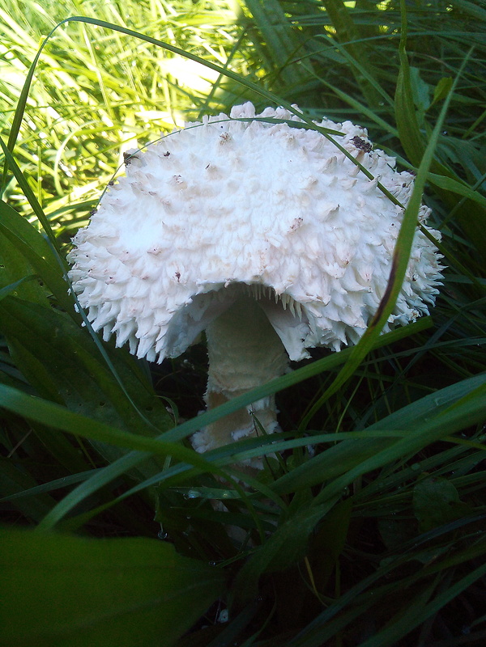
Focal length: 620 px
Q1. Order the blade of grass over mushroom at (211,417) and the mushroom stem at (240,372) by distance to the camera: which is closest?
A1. the blade of grass over mushroom

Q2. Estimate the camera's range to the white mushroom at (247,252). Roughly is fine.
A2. 17 cm

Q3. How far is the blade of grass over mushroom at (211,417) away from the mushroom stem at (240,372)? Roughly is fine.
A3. 7 cm

